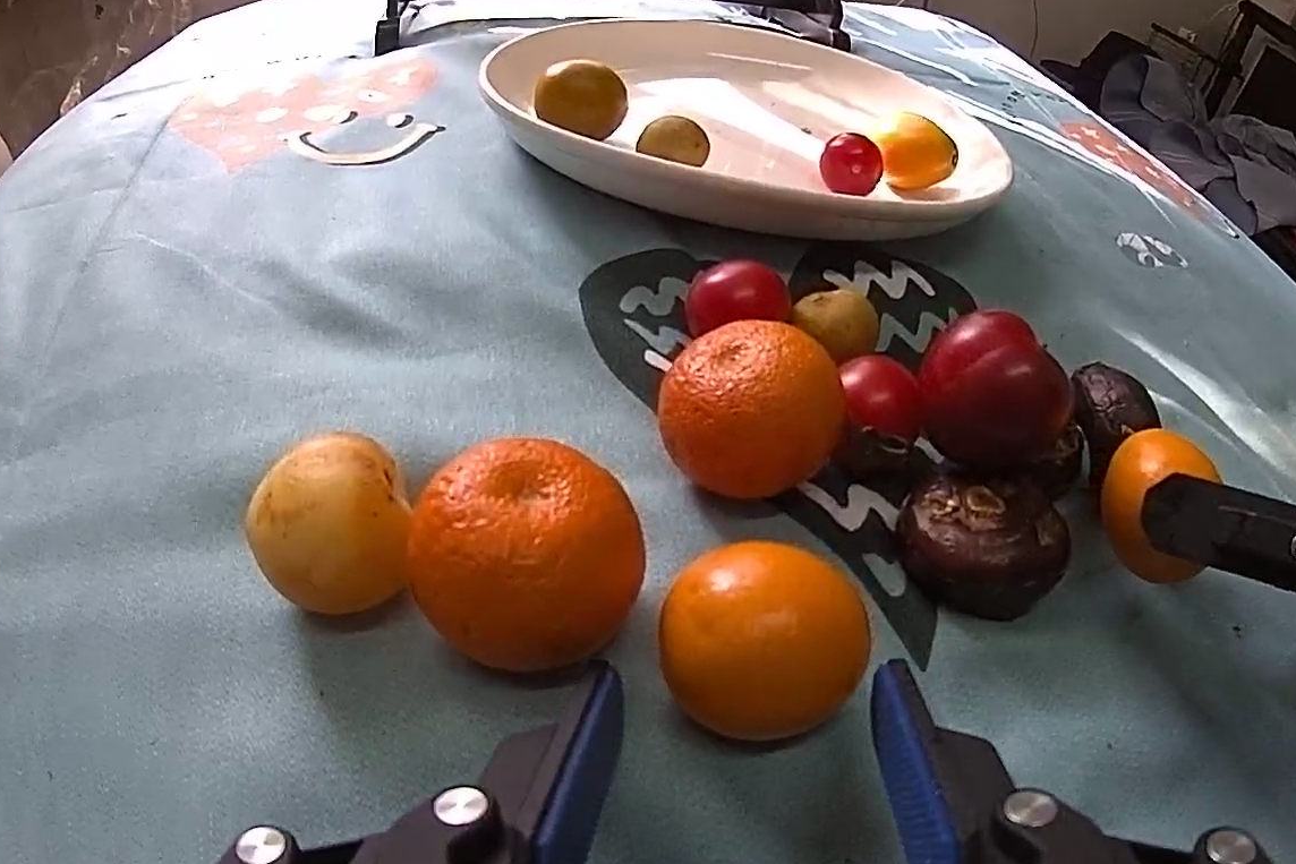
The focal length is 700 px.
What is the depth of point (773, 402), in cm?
15.0
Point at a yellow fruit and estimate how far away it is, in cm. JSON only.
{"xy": [919, 154], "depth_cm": 27.5}
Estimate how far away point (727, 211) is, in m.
0.221
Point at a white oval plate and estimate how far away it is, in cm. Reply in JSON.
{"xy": [768, 99], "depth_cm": 35.2}
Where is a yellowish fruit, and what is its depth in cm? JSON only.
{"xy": [327, 518], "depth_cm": 11.1}
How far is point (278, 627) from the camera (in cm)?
12.3
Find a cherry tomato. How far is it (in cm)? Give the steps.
Pixel: (736, 288)
Edges: (686, 303), (785, 285)
Span in pixels = √((785 - 686)² + (303 - 285)²) = 101 px
Real span ≈ 2.9 cm
Distance = focal length × real span / span in pixels = 700 × 2.9 / 101 = 20.1 cm
